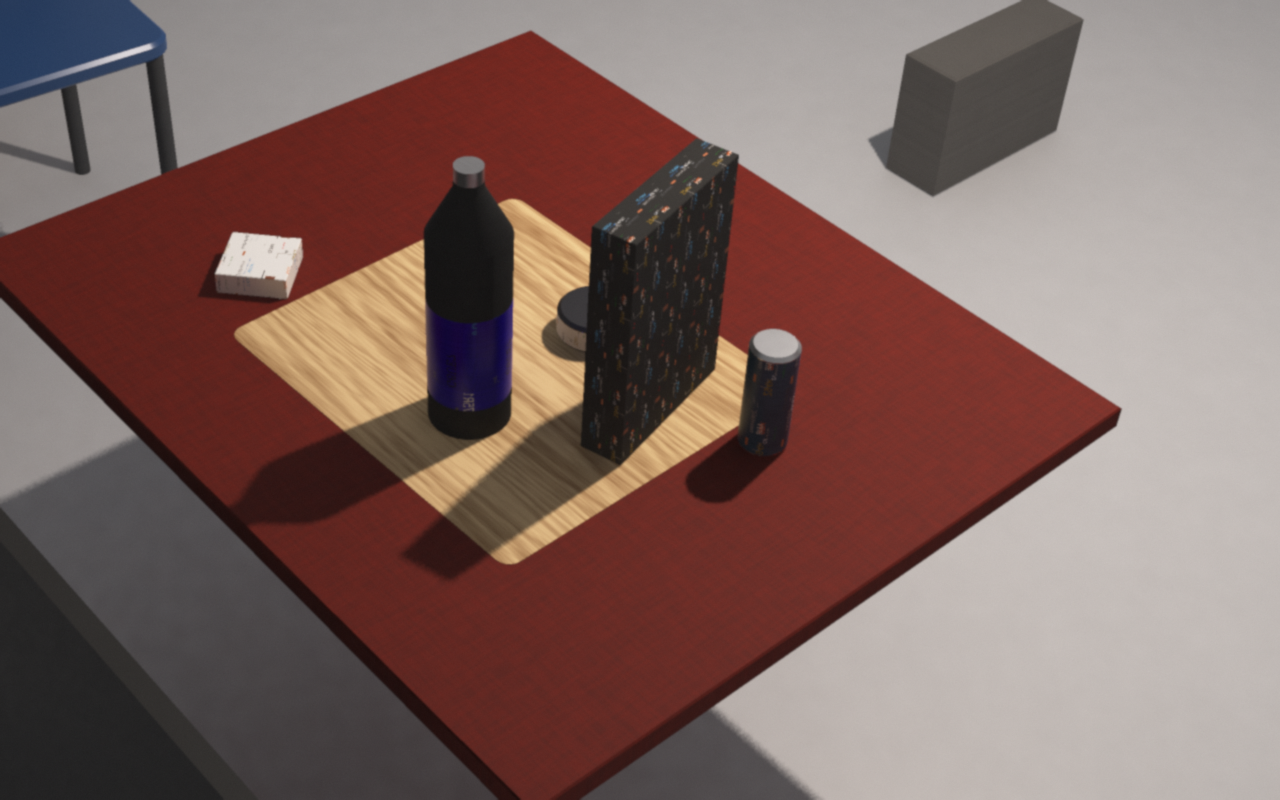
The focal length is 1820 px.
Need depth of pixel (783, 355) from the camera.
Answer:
1.81 meters
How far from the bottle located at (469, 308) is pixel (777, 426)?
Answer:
0.34 meters
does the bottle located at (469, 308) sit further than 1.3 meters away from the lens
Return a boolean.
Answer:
true
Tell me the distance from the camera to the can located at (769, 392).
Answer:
1.83 meters
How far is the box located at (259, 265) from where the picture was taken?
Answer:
2.05 meters
